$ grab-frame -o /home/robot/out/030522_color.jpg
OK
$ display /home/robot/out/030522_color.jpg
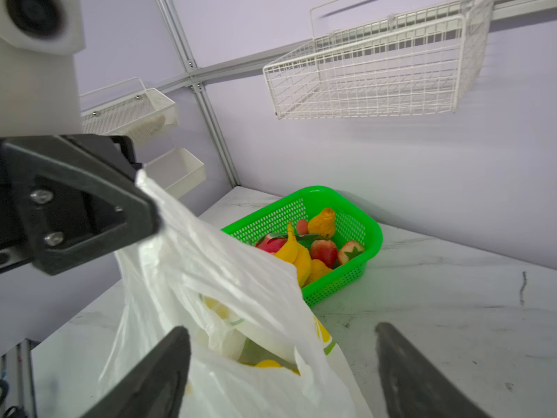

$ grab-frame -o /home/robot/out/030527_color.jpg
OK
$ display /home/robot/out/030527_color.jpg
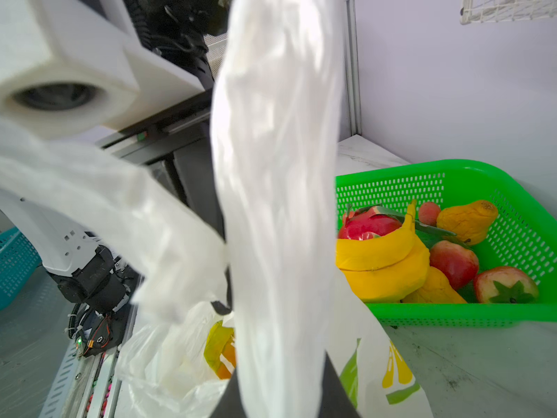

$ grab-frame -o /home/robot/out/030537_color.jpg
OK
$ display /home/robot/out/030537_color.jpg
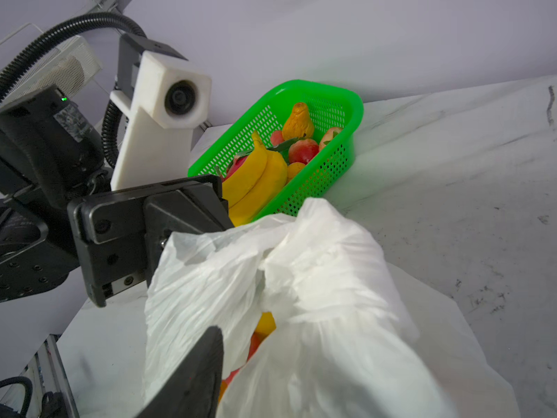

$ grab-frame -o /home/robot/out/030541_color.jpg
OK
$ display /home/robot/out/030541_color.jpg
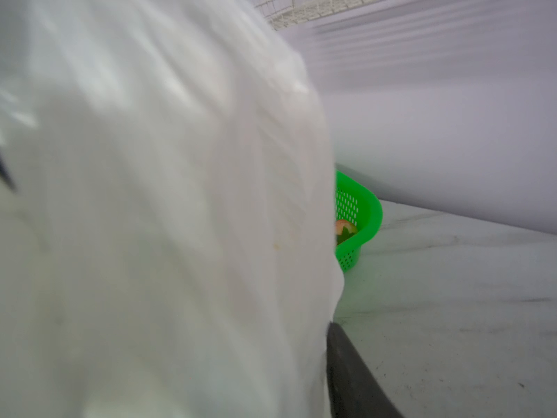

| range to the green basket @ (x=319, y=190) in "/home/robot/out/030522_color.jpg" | 58.8 cm |
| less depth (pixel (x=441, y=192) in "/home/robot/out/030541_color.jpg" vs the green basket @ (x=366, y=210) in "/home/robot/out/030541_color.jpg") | The green basket @ (x=366, y=210) in "/home/robot/out/030541_color.jpg" |
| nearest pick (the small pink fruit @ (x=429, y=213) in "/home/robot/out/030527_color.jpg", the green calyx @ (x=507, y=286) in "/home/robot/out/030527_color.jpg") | The green calyx |
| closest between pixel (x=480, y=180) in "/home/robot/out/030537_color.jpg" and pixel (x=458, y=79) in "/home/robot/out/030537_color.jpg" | Pixel (x=480, y=180) in "/home/robot/out/030537_color.jpg" |
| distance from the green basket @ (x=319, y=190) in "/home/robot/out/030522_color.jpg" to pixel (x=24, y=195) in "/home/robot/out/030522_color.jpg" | 52.7 cm |
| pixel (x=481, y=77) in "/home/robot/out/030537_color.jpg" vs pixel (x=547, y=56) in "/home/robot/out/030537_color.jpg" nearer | Pixel (x=547, y=56) in "/home/robot/out/030537_color.jpg" |
